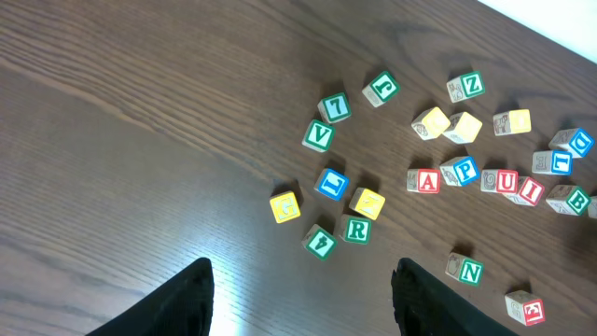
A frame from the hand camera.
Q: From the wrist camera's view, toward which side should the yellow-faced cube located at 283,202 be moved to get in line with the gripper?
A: Right.
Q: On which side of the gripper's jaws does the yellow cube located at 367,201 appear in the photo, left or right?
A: Right.
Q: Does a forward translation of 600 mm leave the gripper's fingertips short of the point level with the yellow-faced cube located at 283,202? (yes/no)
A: No.
